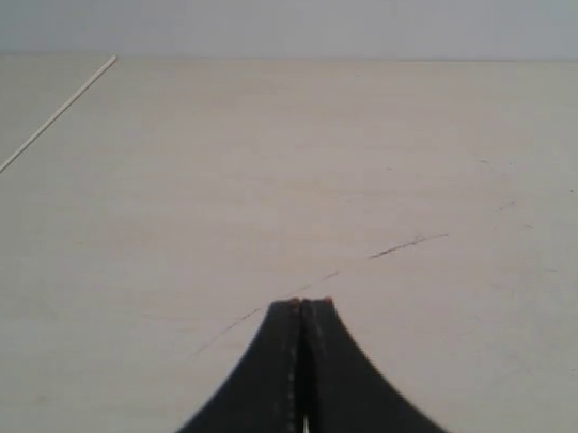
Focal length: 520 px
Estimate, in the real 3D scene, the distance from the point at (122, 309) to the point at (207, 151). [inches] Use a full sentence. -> Measured point to point, the point at (122, 309) and the point at (207, 151) are 7.9 inches apart.
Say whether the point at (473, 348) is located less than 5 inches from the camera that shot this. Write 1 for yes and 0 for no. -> 0
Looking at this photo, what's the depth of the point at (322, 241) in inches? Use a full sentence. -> The range from the camera to the point at (322, 241) is 15.6 inches.
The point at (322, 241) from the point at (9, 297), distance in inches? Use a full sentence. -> The distance from the point at (322, 241) to the point at (9, 297) is 8.7 inches.
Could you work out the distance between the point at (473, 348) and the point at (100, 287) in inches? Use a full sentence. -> distance from the point at (473, 348) to the point at (100, 287) is roughly 9.8 inches
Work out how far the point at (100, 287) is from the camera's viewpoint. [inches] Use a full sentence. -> In this image, the depth of the point at (100, 287) is roughly 14.6 inches.
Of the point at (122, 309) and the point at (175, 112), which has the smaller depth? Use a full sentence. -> Comparing the point at (122, 309) and the point at (175, 112), the smaller distance from the camera belongs to the point at (122, 309).
